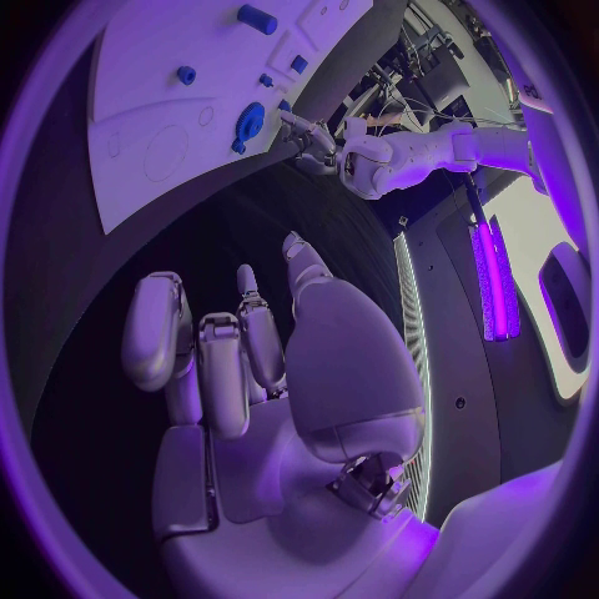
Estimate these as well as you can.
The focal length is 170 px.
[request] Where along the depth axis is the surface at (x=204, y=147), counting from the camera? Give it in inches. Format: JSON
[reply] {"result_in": 7.4}
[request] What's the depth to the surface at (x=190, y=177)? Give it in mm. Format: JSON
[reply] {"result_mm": 209}
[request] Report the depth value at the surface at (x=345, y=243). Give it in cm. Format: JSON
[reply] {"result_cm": 139.1}
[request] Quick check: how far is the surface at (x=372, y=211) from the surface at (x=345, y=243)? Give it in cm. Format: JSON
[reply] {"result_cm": 141.5}
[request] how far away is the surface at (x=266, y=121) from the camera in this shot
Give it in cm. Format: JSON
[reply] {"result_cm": 26.8}
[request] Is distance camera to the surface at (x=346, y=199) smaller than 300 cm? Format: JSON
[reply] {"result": true}
